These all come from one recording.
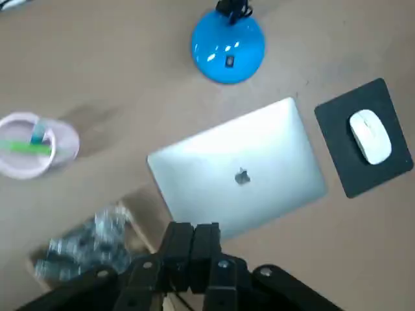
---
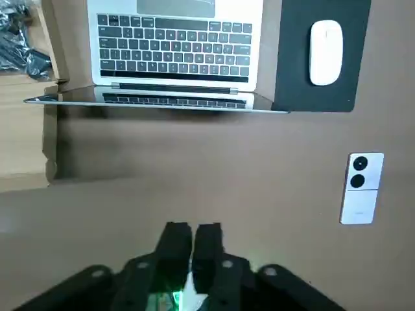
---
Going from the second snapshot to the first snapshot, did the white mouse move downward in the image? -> yes
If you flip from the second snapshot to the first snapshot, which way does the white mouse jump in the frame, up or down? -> down
